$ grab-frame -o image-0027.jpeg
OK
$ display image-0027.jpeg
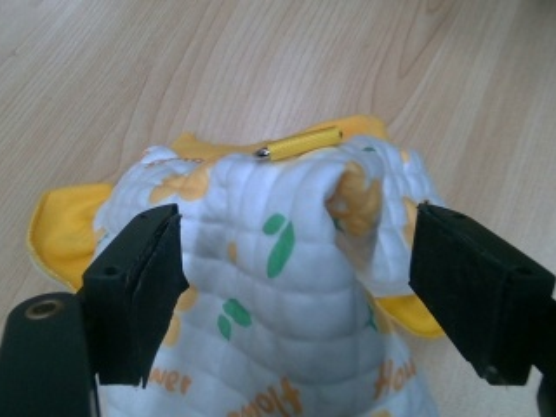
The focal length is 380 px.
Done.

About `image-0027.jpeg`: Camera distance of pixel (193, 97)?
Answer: About 207 millimeters
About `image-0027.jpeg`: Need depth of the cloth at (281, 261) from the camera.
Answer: About 99 millimeters
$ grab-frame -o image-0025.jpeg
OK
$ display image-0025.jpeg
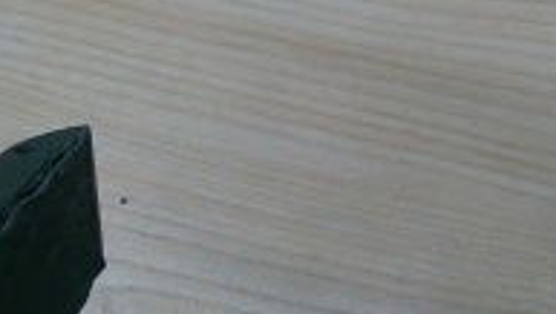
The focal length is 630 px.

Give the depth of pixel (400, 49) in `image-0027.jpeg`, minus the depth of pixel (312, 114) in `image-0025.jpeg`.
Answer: 70 millimeters
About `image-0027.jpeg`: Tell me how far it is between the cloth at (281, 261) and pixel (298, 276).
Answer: About 8 millimeters
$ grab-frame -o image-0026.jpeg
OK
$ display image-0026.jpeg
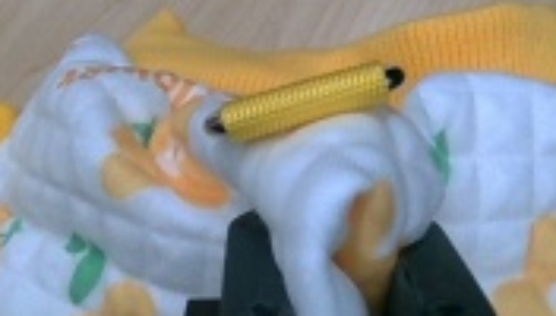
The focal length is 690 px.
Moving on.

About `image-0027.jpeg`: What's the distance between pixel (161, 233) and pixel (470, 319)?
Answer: About 68 millimeters
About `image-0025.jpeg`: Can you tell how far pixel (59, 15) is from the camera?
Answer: About 174 millimeters
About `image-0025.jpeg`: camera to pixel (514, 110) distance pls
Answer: About 148 millimeters
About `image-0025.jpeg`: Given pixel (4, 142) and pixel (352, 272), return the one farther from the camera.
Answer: Pixel (4, 142)
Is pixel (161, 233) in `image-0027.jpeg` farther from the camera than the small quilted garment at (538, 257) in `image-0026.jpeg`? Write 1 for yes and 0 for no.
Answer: 0
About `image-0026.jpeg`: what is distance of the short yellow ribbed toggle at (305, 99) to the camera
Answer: About 95 millimeters
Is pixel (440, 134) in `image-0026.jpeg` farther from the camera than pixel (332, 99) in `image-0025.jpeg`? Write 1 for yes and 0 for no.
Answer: 0
